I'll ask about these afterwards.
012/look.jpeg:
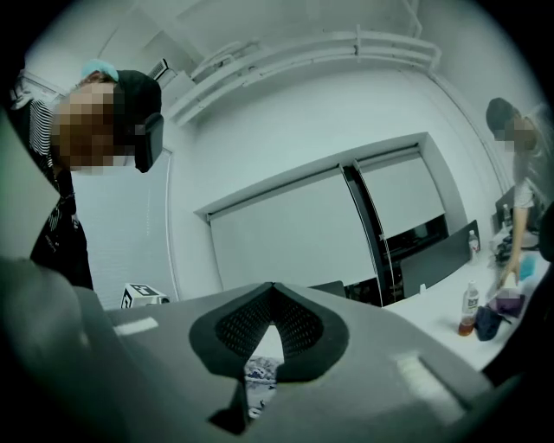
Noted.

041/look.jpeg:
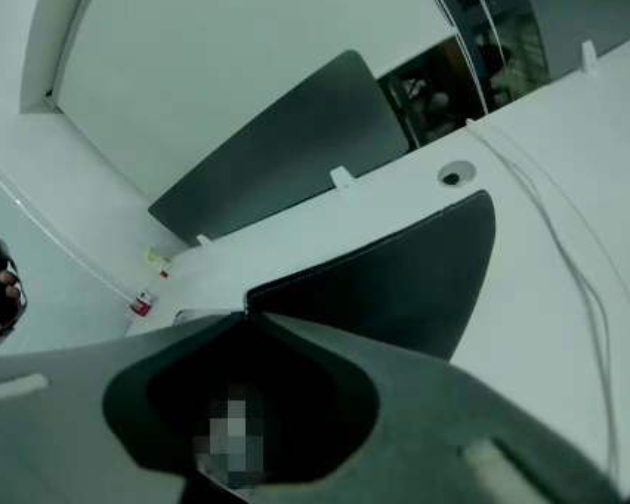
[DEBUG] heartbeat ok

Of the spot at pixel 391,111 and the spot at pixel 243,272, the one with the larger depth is the spot at pixel 243,272.
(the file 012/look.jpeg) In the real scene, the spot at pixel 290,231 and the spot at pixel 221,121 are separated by 141.4 centimetres, point to point.
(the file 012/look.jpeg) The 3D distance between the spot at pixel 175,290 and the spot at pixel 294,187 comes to 118.7 centimetres.
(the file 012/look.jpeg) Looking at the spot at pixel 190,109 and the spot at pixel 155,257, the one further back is the spot at pixel 190,109.
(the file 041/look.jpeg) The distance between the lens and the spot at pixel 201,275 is 61.4 centimetres.
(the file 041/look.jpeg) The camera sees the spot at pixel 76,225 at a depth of 55.9 centimetres.
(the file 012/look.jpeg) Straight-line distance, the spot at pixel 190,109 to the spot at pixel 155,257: 145.2 centimetres.
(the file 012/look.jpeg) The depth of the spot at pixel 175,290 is 74.7 centimetres.
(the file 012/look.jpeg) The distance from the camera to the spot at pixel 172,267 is 78.9 centimetres.
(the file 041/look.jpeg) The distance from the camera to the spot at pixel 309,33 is 37.6 centimetres.
